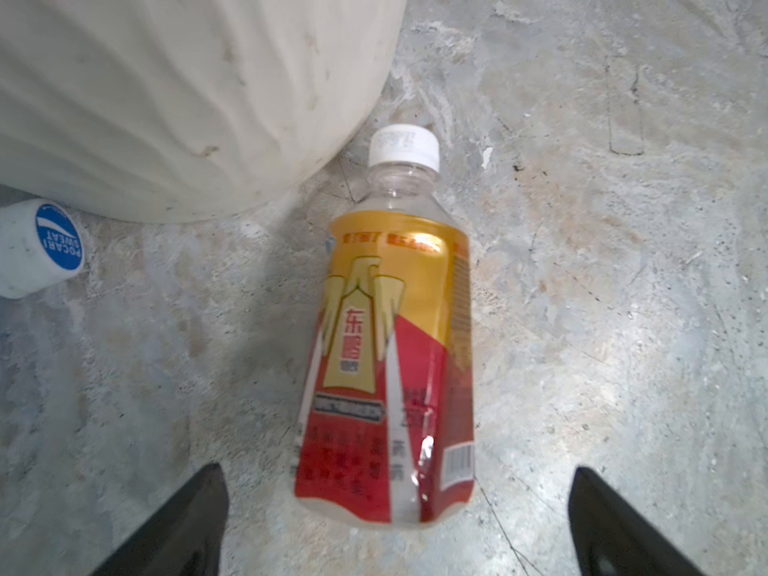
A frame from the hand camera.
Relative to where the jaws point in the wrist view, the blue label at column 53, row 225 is 0.023 m up.
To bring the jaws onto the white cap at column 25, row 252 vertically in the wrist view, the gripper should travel 0.021 m up.
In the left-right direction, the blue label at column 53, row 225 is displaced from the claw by 0.126 m to the left.
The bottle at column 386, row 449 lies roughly 0.033 m from the fingertips.
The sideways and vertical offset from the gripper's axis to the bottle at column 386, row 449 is 0.002 m to the left and 0.021 m down.
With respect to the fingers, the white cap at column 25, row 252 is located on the left.
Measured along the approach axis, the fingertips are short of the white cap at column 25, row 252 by 0.068 m.
